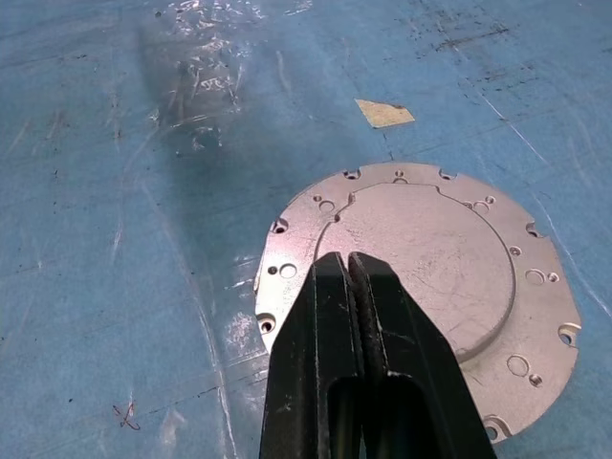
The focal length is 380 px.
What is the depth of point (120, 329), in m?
0.152
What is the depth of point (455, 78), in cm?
23.3
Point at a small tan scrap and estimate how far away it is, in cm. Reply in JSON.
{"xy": [384, 114], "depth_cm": 21.8}
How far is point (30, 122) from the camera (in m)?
0.235
